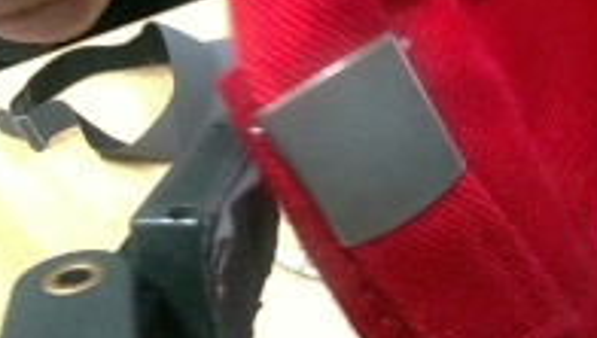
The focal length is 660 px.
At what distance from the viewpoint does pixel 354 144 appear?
0.299ft

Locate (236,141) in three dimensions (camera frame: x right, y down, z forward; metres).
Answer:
(-0.008, -0.004, 0.087)

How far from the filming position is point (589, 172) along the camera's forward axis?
4.71 inches

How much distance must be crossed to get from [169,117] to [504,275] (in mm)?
425

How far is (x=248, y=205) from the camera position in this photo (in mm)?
81

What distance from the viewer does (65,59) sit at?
1.955 feet

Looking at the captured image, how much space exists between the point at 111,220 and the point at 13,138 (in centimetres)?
13.6

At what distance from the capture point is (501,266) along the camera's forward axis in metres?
0.098

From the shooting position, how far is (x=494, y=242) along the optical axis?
0.316ft

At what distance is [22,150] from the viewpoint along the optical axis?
21.12 inches

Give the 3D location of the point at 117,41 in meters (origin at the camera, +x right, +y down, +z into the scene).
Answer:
(-0.168, -0.122, 0.644)

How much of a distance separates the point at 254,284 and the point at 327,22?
0.118 ft

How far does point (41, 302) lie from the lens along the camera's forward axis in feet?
0.218

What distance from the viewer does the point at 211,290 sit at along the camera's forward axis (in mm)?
73

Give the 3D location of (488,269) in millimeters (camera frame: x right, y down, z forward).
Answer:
(29, 15, 98)
